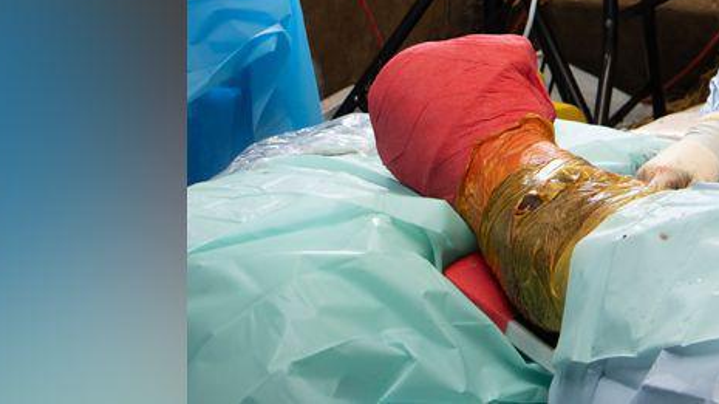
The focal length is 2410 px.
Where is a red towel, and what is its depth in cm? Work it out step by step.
Pixel: (452, 106)
Edge pixels: (381, 157), (532, 47)
Size in the image = sqrt((532 - 381)^2 + (157 - 47)^2) = 187 px
True size ≈ 18.1 cm
Depth = focal length * true size / size in the image = 2410 * 18.1 / 187 = 233.3 cm
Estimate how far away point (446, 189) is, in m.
2.314
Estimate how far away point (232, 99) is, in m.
2.734
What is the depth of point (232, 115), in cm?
274.3
